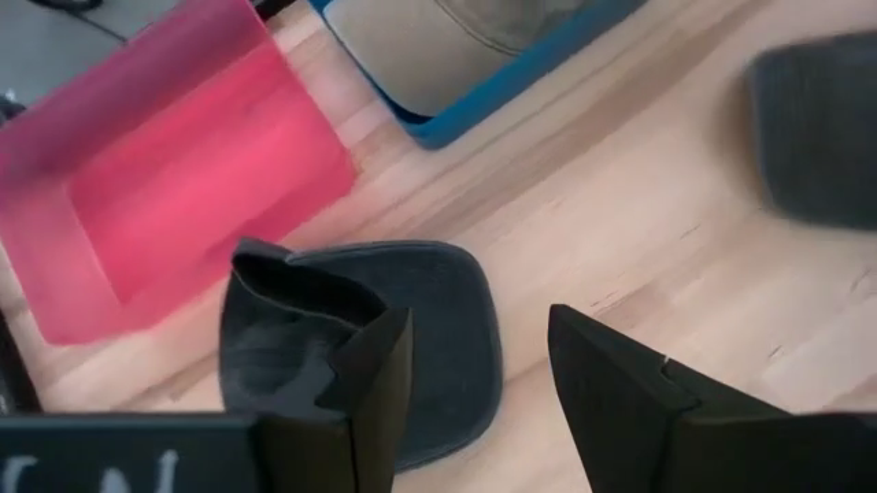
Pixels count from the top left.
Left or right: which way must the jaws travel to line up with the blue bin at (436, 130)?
Left
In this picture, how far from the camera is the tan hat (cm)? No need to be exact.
33 centimeters
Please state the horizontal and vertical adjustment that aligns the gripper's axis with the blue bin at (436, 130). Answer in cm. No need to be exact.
2 centimeters left, then 3 centimeters up
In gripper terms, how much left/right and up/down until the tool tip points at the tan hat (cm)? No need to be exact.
2 centimeters left, then 9 centimeters up
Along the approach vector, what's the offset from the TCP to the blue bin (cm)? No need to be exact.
24 centimeters
